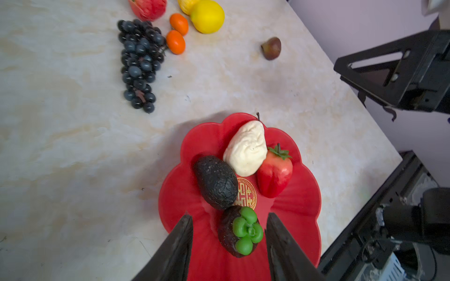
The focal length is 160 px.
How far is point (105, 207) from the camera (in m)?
0.212
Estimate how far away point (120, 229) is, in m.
0.209
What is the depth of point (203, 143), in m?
0.256
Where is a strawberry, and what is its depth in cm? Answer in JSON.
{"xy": [275, 175], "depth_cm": 25.7}
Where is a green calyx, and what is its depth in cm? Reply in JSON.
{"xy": [239, 234], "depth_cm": 19.6}
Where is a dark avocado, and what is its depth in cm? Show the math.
Location: (216, 182)
Edges: (199, 187), (235, 175)
Size in pixels = √((235 - 199)² + (187 - 175)²) = 38 px
Actual size ≈ 5.3 cm
Depth = focal length × actual size / size in pixels = 160 × 5.3 / 38 = 22.3 cm
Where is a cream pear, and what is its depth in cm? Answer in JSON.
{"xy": [246, 148], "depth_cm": 24.1}
